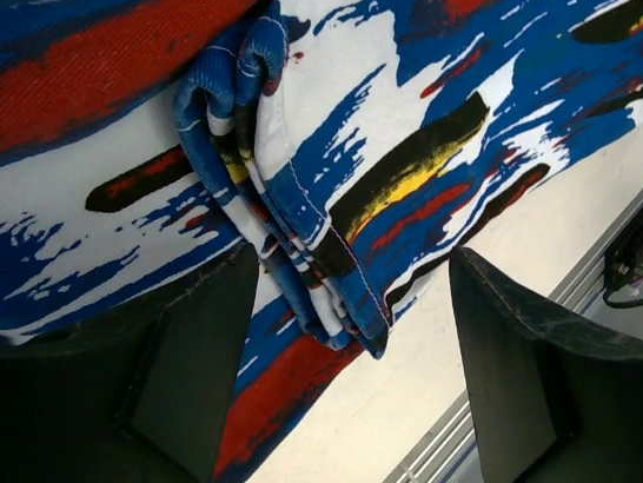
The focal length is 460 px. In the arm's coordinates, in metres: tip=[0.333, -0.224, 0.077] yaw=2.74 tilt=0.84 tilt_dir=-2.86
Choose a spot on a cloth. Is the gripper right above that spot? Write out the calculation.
Cloth: pixel (472, 53)
Spot straight below the gripper: (313, 234)
Error right in the picture ~ 0.097 m
Error up in the picture ~ 0.056 m
Picture right, in the arm's axes = (cos(yaw), sin(yaw)) = (cos(2.74), sin(2.74)) = (-0.920, 0.391)
Picture up, in the arm's axes = (-sin(yaw), cos(yaw)) = (-0.391, -0.920)
Move = error right * picture right + error up * picture up = 0.097 * (-0.920, 0.391) + 0.056 * (-0.391, -0.920) = (-0.111, -0.014) m
Goal = tip + move = (0.333, -0.224) + (-0.111, -0.014) = (0.222, -0.238) m
Length of the move = sqrt((-0.111)**2 + (-0.014)**2) = 0.112 m
Lined up (within 0.02 m)? 0.112 >= 0.02, so no
